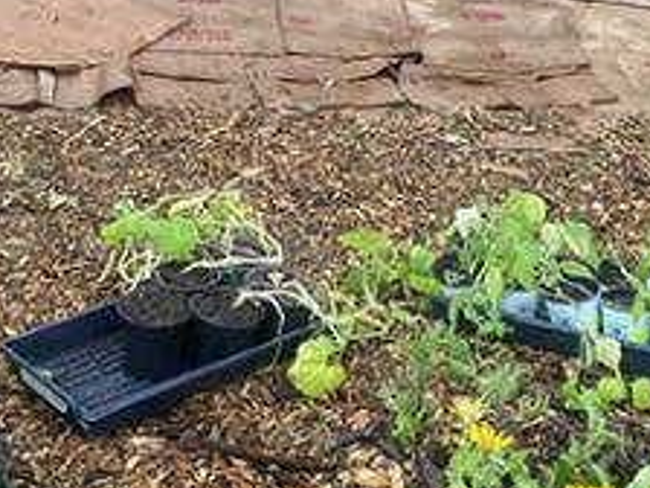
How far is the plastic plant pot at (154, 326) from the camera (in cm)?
288.5
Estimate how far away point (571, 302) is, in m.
3.012
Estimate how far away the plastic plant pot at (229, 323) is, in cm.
291.2
